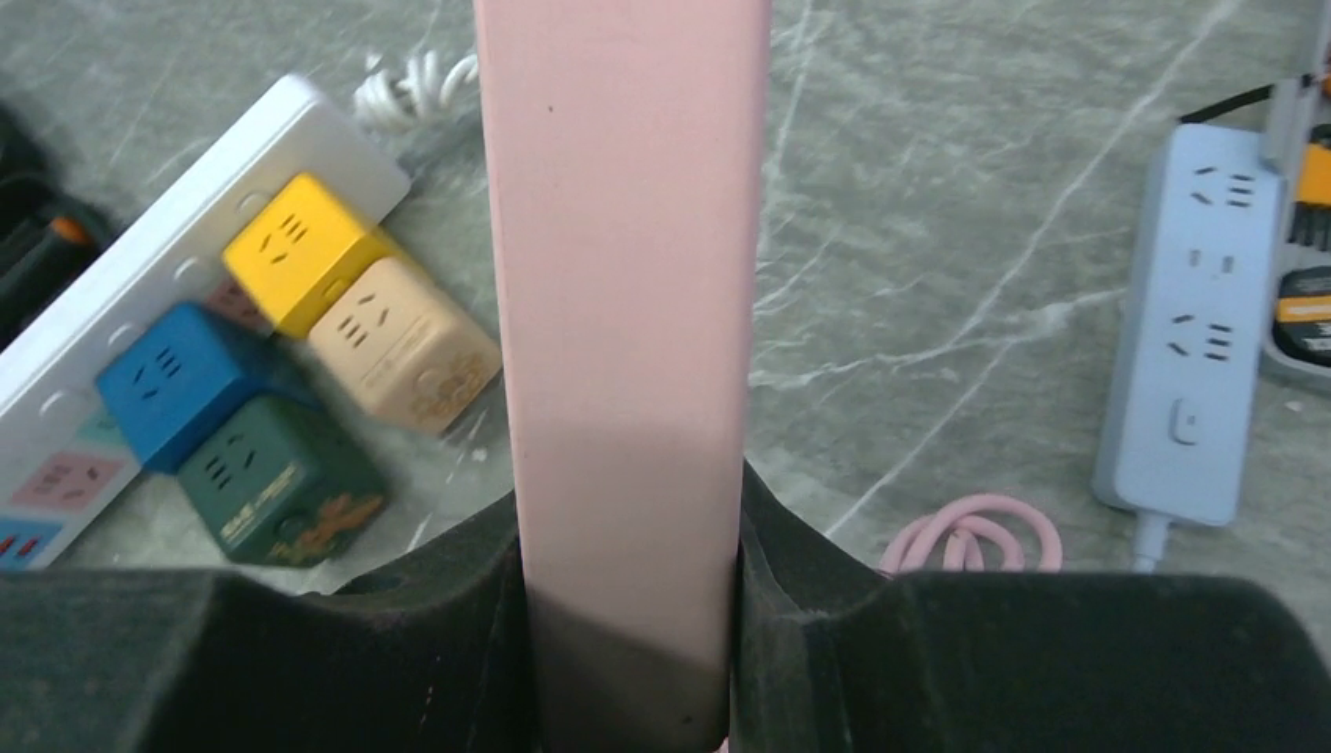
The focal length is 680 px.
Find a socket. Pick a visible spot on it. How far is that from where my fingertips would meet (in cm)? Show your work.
Where the fingertips would meet: pixel (651, 459), depth ≈ 14.9 cm
Socket: pixel (399, 344), depth ≈ 29.6 cm
Forward = object depth - fingertip depth = 29.6 - 14.9 = 14.7 cm
Right of the fingertips ≈ -11.6 cm
Down from the fingertips ≈ -3.1 cm
Total distance = sqrt(forward^2 + right^2 + down^2) = sqrt(14.7^2 + (-11.6)^2 + (-3.1)^2) = 19.0 cm
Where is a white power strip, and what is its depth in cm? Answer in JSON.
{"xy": [66, 461], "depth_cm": 33.0}
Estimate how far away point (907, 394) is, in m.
0.317
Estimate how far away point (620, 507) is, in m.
0.084
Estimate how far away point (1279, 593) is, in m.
0.276
